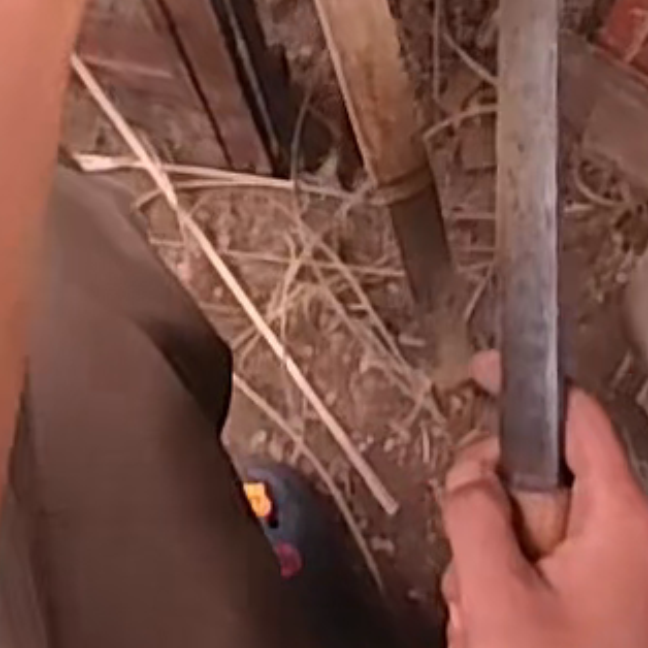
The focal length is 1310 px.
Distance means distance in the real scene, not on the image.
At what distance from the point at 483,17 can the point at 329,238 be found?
0.202 metres

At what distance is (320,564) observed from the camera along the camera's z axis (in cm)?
82.3

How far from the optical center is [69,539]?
1.453 feet

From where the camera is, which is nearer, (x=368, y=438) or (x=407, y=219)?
(x=407, y=219)

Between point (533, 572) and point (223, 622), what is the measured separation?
113mm

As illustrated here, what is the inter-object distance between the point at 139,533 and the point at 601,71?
0.529 m

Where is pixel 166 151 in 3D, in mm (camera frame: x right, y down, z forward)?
(-109, -119, 918)

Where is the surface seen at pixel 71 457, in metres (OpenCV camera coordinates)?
(-0.083, 0.044, 0.448)

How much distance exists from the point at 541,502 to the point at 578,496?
1.4 cm

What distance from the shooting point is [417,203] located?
2.176 feet

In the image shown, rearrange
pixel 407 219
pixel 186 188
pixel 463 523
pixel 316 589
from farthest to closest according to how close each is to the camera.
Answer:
pixel 186 188 → pixel 316 589 → pixel 407 219 → pixel 463 523

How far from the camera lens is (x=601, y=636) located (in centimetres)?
40.5

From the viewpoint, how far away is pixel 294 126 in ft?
2.949

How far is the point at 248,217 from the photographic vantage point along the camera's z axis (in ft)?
2.982

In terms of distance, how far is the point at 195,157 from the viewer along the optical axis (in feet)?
3.019

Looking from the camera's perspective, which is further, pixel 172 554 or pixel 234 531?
pixel 234 531

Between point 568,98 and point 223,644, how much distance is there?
0.526 metres

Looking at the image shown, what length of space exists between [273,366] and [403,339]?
0.089 meters

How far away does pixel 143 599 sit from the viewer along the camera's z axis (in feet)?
1.468

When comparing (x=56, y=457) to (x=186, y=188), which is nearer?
(x=56, y=457)

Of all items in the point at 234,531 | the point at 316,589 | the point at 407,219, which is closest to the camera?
the point at 234,531

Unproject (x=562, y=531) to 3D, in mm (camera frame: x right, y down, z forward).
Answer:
(78, 68, 429)

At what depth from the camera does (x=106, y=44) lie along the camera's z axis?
2.893ft
